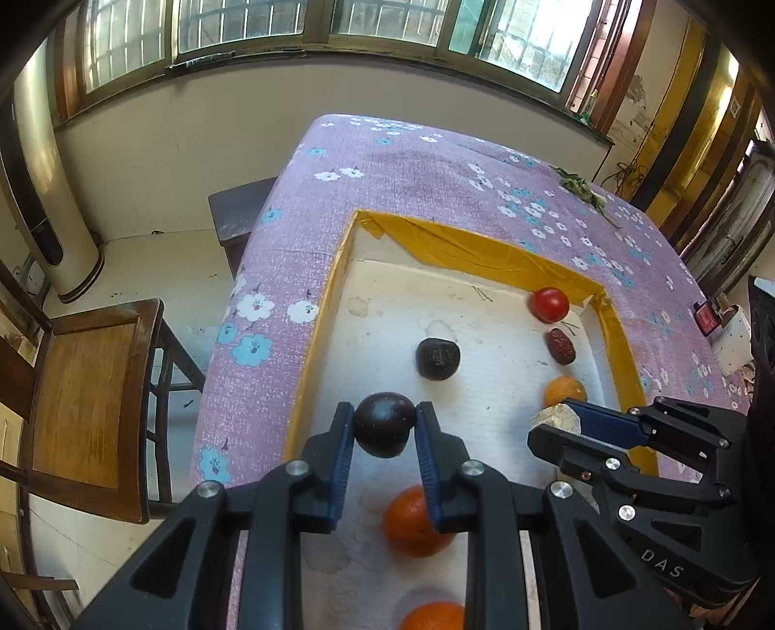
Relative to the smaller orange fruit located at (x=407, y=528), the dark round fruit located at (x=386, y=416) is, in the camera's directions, 0 in to the left, 2 in up and 0 in forward.
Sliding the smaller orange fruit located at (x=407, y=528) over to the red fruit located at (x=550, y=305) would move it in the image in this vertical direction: up.
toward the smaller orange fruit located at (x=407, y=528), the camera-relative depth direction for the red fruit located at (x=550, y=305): closer
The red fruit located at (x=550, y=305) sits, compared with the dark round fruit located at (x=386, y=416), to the right in the photo.
